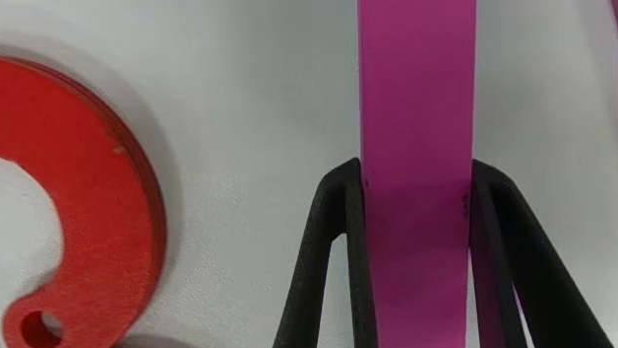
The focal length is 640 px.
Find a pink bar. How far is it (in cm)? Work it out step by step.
Location: (416, 153)
Endpoints: (361, 173), (471, 173)
Apparent span = 471 - 361 = 110 px
Real span ~ 2.0 cm
Distance = focal length * real span / apparent span = 640 * 2.0 / 110 = 11.6 cm
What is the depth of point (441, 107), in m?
0.110
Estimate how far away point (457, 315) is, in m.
0.124
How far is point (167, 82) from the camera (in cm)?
13.3
